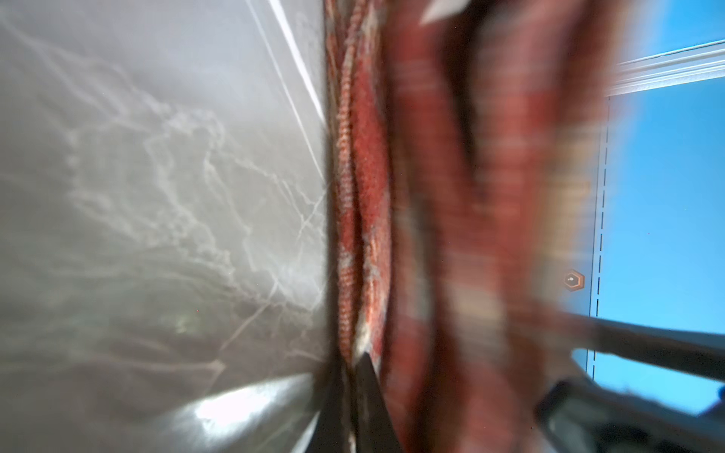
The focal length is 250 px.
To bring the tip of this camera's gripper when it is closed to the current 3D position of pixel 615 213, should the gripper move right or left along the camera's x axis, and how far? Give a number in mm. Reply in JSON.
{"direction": "right", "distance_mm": 565}

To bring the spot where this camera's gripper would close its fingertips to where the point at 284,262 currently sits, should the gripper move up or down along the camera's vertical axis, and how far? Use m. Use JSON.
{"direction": "up", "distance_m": 0.040}

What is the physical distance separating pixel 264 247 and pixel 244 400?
3.9 centimetres

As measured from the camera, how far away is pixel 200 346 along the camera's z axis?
58mm

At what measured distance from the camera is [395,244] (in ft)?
0.348

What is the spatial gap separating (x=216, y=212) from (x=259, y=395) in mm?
49

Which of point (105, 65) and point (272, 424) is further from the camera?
point (272, 424)

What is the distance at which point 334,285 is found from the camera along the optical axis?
9.3 cm

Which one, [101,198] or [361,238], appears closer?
[101,198]

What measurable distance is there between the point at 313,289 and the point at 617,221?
0.737m

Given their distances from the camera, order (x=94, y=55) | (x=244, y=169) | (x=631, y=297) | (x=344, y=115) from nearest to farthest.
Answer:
1. (x=94, y=55)
2. (x=244, y=169)
3. (x=344, y=115)
4. (x=631, y=297)

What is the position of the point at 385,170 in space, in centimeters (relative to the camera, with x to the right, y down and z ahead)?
(1.2, -1.9, 9.7)

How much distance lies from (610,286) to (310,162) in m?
0.745

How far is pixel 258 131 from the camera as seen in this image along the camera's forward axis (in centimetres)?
6.7

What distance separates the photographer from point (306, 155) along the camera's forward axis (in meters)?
0.080

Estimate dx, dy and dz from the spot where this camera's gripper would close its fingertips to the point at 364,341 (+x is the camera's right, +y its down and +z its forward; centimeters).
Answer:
(0.5, -1.1, -0.5)

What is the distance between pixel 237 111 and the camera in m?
0.062

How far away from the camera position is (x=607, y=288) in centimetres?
54.6

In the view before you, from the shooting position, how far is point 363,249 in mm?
91

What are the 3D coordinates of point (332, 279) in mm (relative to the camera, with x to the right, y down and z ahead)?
(-8, 20, 92)

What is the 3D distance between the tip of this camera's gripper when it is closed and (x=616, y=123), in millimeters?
775

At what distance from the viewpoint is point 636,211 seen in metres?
0.527

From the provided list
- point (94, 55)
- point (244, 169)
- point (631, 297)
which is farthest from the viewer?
point (631, 297)

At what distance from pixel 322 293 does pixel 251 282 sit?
0.092ft

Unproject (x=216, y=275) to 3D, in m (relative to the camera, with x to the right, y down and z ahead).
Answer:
(-0.033, 0.012, 0.060)

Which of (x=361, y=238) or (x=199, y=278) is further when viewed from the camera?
(x=361, y=238)

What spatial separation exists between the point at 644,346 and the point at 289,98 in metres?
0.130
